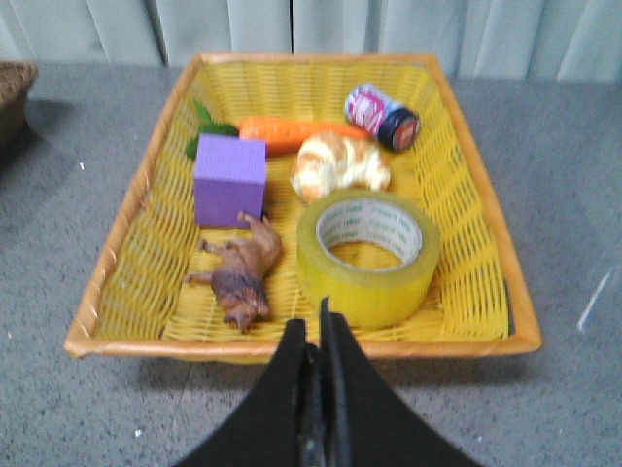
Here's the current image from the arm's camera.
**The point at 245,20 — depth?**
66 centimetres

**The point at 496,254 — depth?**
35 centimetres

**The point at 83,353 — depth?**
28 centimetres

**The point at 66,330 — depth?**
37 centimetres

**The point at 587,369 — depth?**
35 centimetres

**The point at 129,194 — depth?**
40 centimetres

